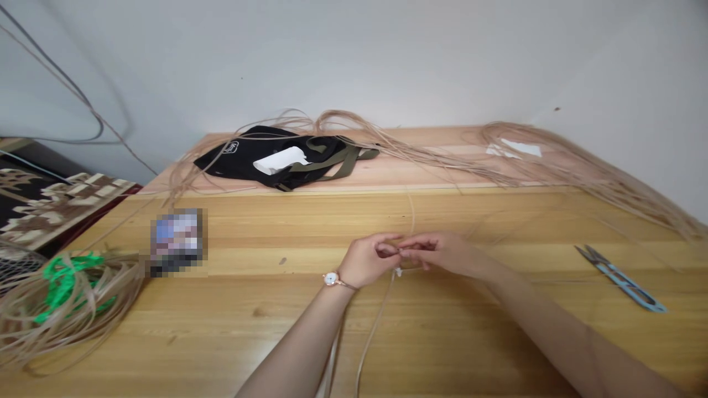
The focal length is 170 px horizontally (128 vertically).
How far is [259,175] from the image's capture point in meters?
0.447

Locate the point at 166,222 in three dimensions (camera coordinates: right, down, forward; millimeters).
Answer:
(-401, 65, 378)

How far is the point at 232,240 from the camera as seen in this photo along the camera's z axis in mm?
339

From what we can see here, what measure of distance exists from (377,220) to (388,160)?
0.806 ft

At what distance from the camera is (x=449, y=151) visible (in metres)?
0.508

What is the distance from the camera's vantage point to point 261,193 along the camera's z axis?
16.22 inches

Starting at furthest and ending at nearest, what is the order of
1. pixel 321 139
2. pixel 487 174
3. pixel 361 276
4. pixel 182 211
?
pixel 321 139, pixel 487 174, pixel 182 211, pixel 361 276

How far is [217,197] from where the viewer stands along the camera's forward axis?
16.05 inches

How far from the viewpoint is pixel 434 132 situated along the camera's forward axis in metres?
0.579

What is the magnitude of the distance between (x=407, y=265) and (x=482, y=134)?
603 mm

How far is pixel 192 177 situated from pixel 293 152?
0.278 meters

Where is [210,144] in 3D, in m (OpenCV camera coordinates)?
(-0.458, -0.238, 0.565)

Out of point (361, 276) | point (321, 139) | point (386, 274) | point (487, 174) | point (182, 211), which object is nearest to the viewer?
point (361, 276)

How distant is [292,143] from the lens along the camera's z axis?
0.517 m

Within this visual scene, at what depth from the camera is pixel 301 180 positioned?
1.409ft

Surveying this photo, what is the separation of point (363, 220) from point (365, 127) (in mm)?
435

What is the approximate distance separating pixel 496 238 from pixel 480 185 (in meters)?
0.176

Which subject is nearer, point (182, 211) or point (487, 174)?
point (182, 211)

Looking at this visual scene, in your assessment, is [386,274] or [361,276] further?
[386,274]

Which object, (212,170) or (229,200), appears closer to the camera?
(229,200)

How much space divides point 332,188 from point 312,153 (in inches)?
6.78

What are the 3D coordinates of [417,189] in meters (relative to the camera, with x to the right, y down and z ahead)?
(0.156, -0.032, 0.412)

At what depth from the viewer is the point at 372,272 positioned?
0.231 meters
